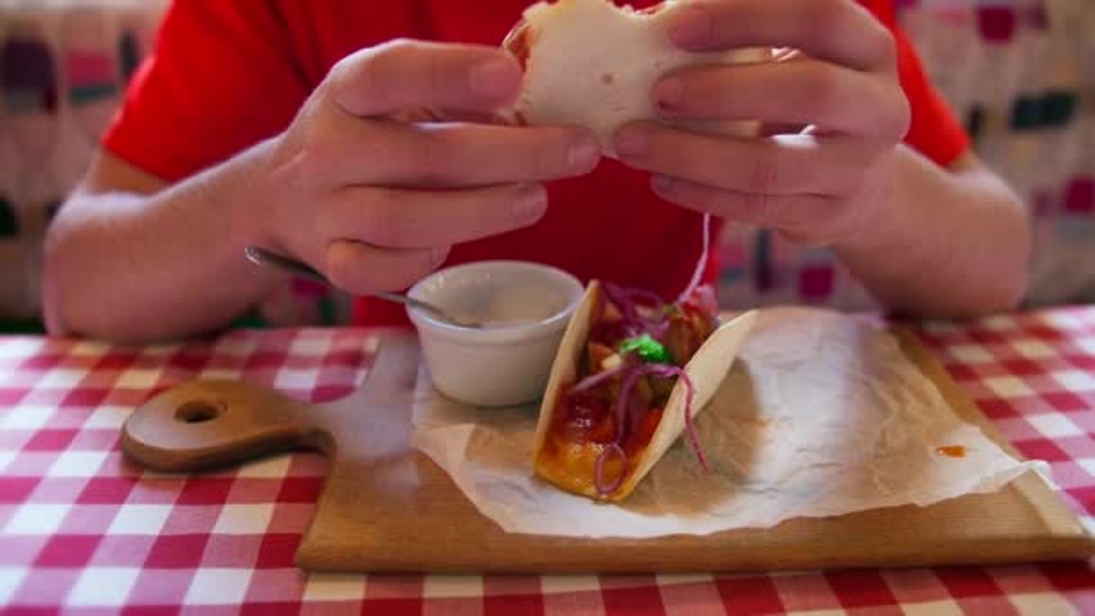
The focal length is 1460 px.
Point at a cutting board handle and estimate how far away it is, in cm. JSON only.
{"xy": [215, 425], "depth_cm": 76.8}
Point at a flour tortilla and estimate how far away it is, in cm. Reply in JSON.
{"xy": [674, 407], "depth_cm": 73.6}
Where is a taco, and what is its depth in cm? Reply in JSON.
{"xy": [629, 386], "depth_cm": 76.3}
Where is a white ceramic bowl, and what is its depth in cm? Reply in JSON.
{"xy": [506, 335], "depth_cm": 77.7}
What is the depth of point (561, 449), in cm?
74.9
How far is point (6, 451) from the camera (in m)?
0.77
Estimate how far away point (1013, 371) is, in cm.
85.3
